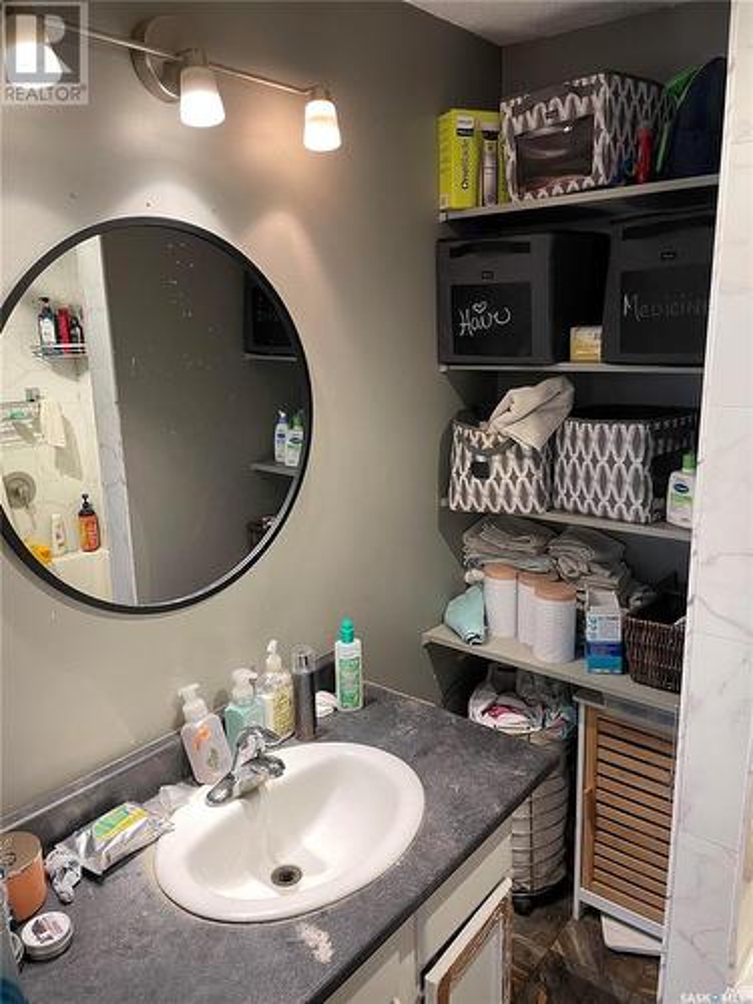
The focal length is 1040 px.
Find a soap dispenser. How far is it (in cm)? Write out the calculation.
Position in the image: (278, 693)
Opposite edges: (272, 641), (284, 737)
Apparent size = sqrt((284 - 272)^2 + (737 - 641)^2) = 97 px
Actual size: about 19.0 cm
Distance from the camera = focal length * actual size / apparent size = 1040 * 19.0 / 97 = 203.7 cm
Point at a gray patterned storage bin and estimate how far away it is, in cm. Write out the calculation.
Position in the image: (577, 133)
Opposite edges: (507, 165), (663, 91)
Apparent size = sqrt((663 - 507)^2 + (165 - 91)^2) = 173 px
Actual size: about 37.5 cm
Distance from the camera = focal length * actual size / apparent size = 1040 * 37.5 / 173 = 225.4 cm
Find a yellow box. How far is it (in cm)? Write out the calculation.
Position in the image: (460, 155)
Opposite edges: (454, 207), (464, 109)
Apparent size = sqrt((464 - 454)^2 + (207 - 109)^2) = 99 px
Actual size: about 22.5 cm
Distance from the camera = focal length * actual size / apparent size = 1040 * 22.5 / 99 = 236.4 cm
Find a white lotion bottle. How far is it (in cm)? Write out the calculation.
Position in the image: (203, 737)
Opposite edges: (189, 683), (215, 782)
Apparent size = sqrt((215 - 189)^2 + (782 - 683)^2) = 102 px
Actual size: about 18.8 cm
Distance from the camera = focal length * actual size / apparent size = 1040 * 18.8 / 102 = 191.7 cm
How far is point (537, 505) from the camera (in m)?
2.398
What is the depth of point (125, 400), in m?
1.852
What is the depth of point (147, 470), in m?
1.903
